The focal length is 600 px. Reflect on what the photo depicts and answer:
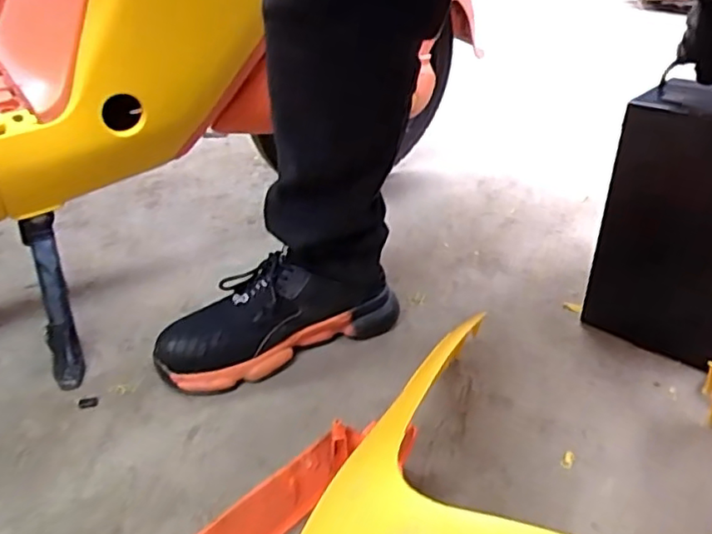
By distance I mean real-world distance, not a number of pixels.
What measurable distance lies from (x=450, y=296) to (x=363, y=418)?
0.747 feet

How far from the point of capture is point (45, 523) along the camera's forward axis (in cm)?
49.0

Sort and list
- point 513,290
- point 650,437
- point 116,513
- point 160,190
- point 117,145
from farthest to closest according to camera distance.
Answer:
point 160,190 → point 513,290 → point 117,145 → point 650,437 → point 116,513

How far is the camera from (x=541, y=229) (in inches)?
36.01

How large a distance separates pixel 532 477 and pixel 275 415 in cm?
24.2

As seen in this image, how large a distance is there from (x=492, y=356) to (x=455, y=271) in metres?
0.188

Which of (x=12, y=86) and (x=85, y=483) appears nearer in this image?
(x=85, y=483)

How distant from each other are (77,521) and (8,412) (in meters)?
0.168

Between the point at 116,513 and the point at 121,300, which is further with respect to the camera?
the point at 121,300

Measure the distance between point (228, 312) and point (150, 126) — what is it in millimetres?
215

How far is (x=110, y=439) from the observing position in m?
0.564

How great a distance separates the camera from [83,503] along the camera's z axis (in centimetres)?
50.5

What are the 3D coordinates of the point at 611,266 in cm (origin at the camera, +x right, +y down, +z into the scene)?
(27.9, 0.0, 64.0)

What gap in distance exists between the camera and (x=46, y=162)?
0.577 metres

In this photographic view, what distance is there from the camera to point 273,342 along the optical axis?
0.619 m

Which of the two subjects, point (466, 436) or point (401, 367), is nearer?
point (466, 436)

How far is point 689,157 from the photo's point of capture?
552 millimetres

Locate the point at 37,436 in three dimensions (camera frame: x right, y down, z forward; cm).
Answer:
(-29.9, 15.9, 57.2)

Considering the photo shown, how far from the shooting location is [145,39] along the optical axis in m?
0.598

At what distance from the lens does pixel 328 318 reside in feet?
2.126

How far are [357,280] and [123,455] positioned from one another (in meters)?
0.276

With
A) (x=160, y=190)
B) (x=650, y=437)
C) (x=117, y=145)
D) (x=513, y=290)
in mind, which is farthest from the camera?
(x=160, y=190)

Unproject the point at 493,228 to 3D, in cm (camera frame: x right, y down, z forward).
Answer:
(21.2, -5.9, 90.9)
